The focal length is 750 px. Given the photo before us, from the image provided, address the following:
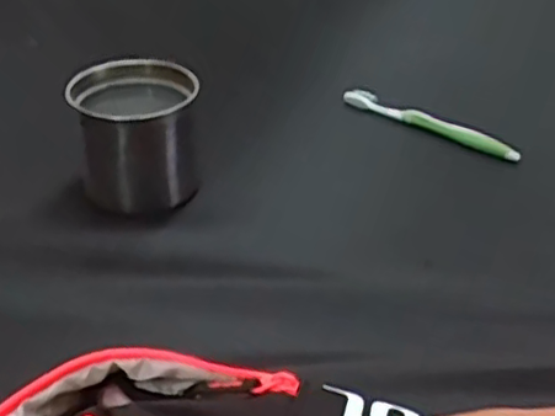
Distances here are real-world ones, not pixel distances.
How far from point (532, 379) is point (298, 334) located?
145 mm

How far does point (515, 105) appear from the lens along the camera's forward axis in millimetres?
1028

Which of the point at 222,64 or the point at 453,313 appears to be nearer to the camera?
the point at 453,313

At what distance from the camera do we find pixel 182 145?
23.52 inches

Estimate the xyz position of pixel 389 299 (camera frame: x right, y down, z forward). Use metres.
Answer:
(0.078, 0.064, 0.532)

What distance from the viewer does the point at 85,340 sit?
48.8cm

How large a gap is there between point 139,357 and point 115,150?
225 millimetres

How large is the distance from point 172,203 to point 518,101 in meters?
0.585

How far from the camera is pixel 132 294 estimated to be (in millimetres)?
514

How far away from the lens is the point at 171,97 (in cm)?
61.9

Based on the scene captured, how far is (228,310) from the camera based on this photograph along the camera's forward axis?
499 mm

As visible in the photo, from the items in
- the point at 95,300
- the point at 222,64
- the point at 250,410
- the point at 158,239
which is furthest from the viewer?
the point at 222,64

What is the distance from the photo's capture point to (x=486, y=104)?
3.405 ft

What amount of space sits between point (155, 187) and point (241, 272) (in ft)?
0.406

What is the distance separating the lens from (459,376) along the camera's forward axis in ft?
1.523

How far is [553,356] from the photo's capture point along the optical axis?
0.481 m

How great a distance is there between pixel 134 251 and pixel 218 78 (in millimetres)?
840

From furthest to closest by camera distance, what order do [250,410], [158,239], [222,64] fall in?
[222,64] > [158,239] > [250,410]

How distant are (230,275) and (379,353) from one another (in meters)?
0.118

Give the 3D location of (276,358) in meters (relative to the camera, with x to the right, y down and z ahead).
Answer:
(-0.001, 0.096, 0.479)

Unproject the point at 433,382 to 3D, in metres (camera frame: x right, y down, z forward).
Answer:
(0.095, 0.106, 0.462)

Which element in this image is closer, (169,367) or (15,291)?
(169,367)

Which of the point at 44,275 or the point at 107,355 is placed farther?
the point at 44,275
